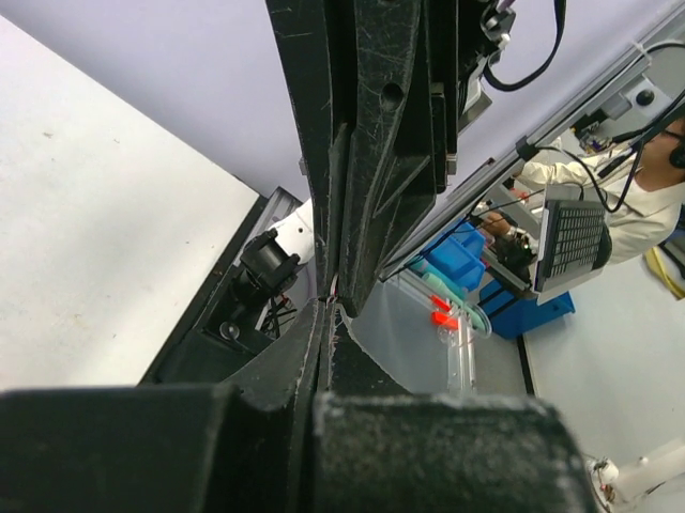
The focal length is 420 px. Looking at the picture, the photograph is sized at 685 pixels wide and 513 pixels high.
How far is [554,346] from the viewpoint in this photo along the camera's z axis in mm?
2665

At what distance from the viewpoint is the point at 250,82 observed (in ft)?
2.531

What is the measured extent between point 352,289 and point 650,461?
0.887m

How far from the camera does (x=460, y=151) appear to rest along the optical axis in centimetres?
78.4

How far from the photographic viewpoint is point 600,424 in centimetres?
212.9

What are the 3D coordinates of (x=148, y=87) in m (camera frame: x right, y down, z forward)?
(-0.374, -0.340, 0.812)

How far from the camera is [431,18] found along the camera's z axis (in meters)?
0.164

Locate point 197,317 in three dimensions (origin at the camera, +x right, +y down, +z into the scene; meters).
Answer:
(-0.207, 0.082, 0.610)

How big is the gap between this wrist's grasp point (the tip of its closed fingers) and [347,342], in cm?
4.7

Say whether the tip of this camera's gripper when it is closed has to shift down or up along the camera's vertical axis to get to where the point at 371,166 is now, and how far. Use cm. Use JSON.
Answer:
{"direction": "up", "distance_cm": 5.1}

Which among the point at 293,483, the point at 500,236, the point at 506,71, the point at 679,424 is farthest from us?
the point at 679,424

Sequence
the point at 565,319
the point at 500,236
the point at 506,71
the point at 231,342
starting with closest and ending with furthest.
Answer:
the point at 231,342
the point at 506,71
the point at 500,236
the point at 565,319

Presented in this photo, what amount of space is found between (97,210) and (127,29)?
14.72 inches

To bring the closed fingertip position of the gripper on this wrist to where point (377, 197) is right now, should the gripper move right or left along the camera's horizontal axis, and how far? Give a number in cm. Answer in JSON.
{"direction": "right", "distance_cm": 1.9}

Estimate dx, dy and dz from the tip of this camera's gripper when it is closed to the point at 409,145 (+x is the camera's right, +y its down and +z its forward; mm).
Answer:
(35, -67, 32)

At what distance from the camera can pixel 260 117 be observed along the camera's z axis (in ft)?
2.658

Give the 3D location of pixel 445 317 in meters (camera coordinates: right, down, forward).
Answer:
(0.251, 0.135, 1.000)

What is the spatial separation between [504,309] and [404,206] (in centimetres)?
253.9

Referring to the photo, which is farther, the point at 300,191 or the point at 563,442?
the point at 300,191

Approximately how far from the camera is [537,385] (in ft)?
8.530

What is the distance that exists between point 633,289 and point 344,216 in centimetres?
284.9

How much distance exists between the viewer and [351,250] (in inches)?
5.99

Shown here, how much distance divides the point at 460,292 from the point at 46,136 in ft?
3.177

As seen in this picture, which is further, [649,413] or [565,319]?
[565,319]

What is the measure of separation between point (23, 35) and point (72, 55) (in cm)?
9.1

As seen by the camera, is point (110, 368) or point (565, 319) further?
point (565, 319)

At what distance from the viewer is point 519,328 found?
282.6 centimetres
